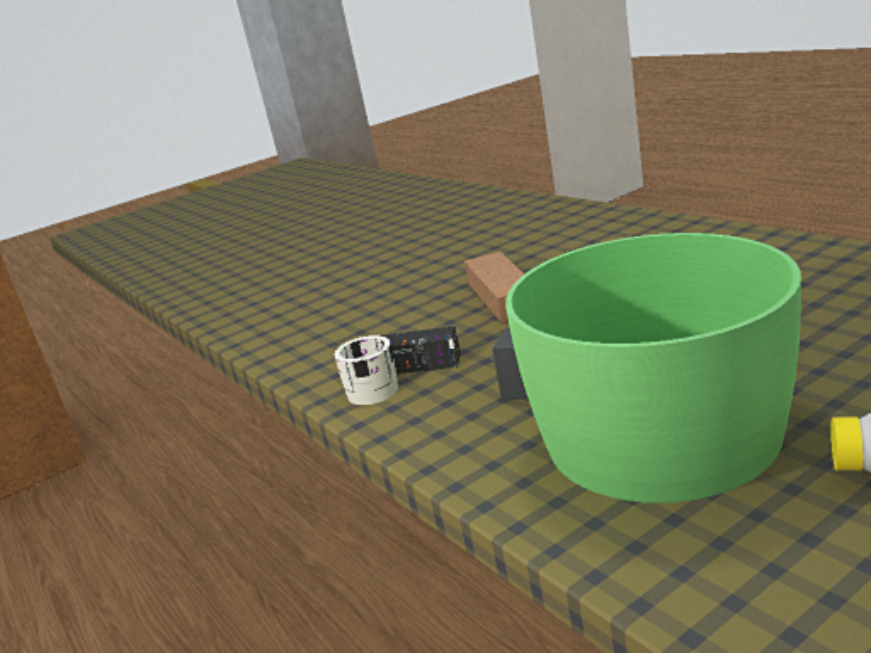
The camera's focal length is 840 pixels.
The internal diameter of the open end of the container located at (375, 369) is 4 centimeters.
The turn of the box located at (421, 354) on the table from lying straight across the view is 7 degrees.
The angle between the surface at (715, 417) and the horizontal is 84 degrees.
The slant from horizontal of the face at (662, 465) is 81 degrees.
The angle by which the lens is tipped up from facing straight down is 67 degrees.
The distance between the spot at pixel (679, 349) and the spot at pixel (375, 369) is 30 centimeters.
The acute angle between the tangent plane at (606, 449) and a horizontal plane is 82 degrees.
